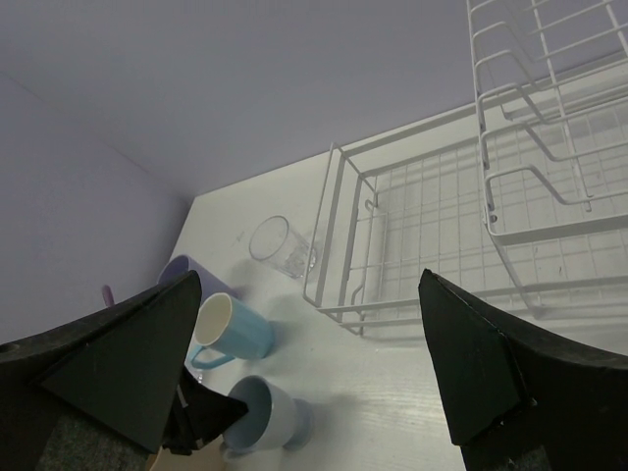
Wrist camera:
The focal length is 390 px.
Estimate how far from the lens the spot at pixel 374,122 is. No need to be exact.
It's 724 mm away.

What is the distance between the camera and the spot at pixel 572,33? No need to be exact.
About 530 mm.

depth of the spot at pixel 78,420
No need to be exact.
The camera is 79 mm from the spot at pixel 78,420.

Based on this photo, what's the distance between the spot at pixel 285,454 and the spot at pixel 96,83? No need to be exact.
Roughly 767 mm in a straight line.

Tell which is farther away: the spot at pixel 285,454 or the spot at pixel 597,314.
The farther one is the spot at pixel 285,454.

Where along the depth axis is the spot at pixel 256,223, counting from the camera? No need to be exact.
Approximately 828 mm.

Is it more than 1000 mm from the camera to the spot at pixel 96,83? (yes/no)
no

